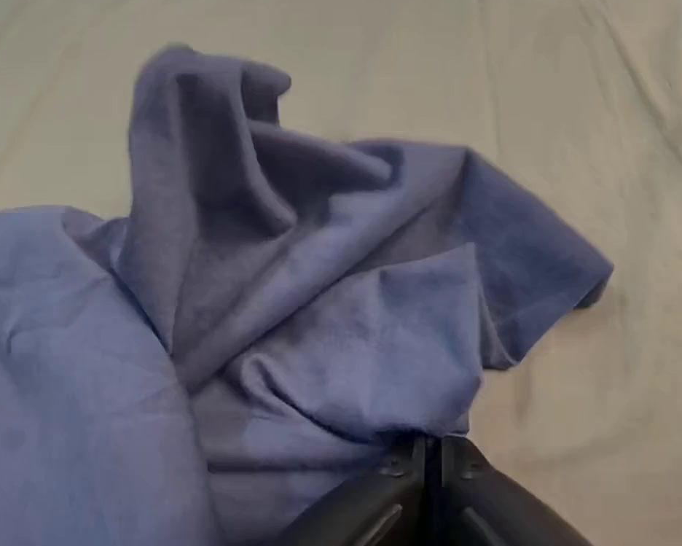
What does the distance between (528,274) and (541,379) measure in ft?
0.106

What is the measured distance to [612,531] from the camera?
87 millimetres

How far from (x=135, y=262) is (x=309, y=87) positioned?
0.107m

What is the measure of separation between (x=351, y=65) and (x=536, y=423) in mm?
163

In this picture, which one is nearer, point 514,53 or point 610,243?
point 610,243

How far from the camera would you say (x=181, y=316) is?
11.3cm

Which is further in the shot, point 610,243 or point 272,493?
point 610,243

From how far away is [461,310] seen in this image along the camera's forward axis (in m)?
0.109

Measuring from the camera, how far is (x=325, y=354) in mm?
113

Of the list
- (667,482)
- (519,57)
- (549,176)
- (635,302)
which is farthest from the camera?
(519,57)

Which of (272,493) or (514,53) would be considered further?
(514,53)

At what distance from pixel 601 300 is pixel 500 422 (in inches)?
2.12

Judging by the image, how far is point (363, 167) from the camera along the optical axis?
0.413 feet

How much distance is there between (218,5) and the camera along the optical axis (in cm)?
21.2

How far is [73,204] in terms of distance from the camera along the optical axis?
0.507 ft

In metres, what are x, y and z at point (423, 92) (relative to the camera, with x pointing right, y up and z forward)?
(0.033, 0.077, 0.163)

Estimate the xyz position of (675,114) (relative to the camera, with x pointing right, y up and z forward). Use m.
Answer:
(0.165, 0.082, 0.151)

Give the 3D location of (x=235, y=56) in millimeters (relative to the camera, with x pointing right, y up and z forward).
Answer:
(-56, 104, 184)

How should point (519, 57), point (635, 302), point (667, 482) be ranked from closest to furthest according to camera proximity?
point (667, 482) < point (635, 302) < point (519, 57)

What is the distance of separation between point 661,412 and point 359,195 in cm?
12.0

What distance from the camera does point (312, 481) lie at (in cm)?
10.1

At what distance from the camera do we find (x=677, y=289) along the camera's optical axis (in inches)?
4.51
